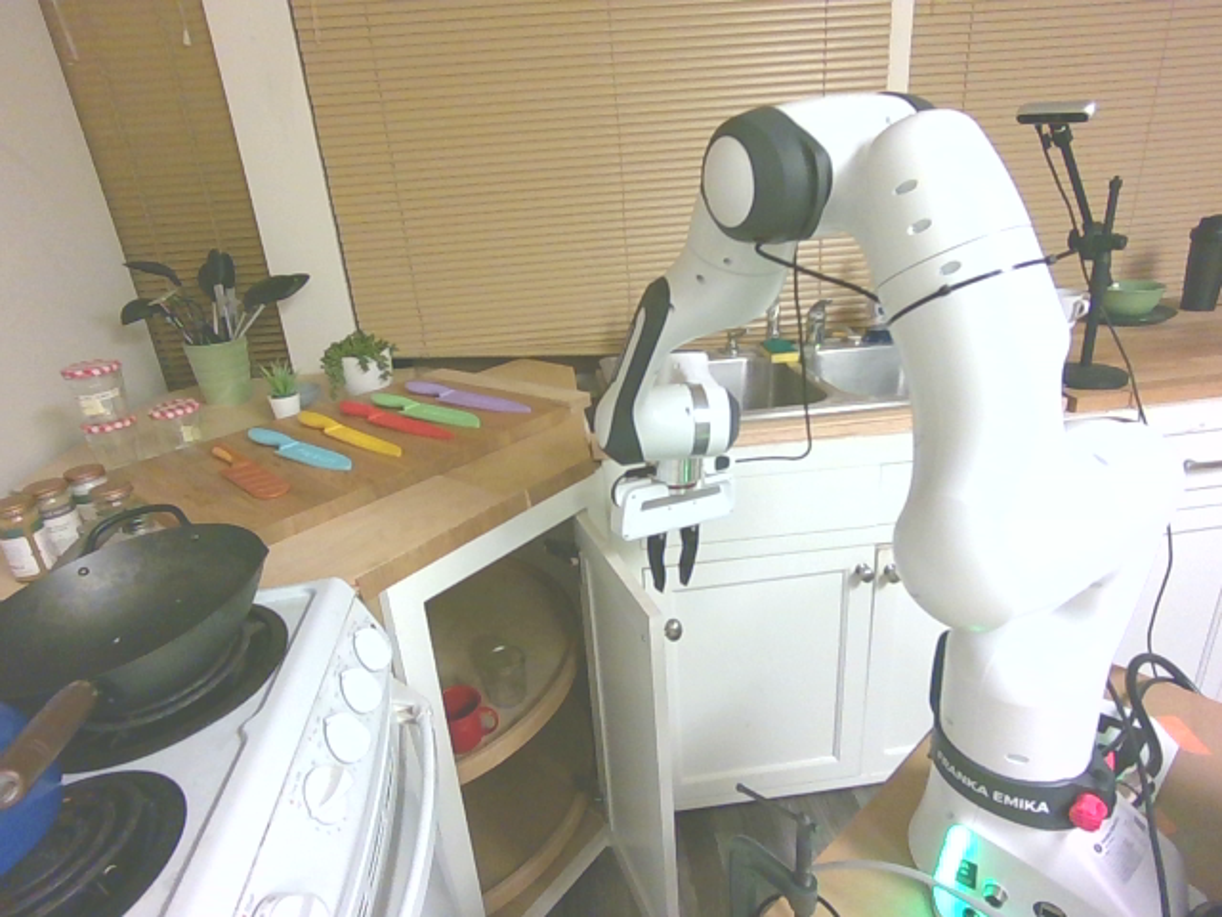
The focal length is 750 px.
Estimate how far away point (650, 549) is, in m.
1.090
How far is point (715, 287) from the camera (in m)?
0.759
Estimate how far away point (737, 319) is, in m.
0.789
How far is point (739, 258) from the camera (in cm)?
72.6
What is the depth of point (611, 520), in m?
1.047
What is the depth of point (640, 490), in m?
1.030
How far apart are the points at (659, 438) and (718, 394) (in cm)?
9.6
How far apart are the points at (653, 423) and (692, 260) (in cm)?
21.2
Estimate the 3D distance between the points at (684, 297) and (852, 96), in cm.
24.7
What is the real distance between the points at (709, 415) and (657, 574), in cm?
28.7
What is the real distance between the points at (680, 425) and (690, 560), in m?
0.283
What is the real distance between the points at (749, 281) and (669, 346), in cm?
11.6
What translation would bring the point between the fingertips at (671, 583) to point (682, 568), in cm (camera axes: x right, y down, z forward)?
1.7, -2.2, 0.4
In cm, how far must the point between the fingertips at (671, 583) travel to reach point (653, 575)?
3.4
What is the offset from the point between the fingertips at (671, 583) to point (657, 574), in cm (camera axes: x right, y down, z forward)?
-2.2, -1.9, -3.0
